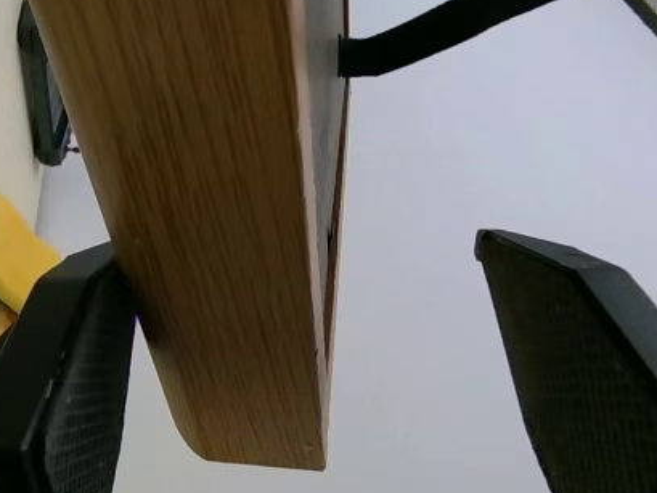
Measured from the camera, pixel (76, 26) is 0.06 m away.
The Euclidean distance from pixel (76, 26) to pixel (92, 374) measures 0.04 m.
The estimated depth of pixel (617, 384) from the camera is 0.07 m.
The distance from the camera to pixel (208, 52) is 0.06 m.
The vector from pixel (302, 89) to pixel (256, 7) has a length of 0.01 m.
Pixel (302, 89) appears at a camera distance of 0.06 m.
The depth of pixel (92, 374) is 0.07 m.
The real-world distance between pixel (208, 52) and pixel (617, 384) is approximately 0.05 m.
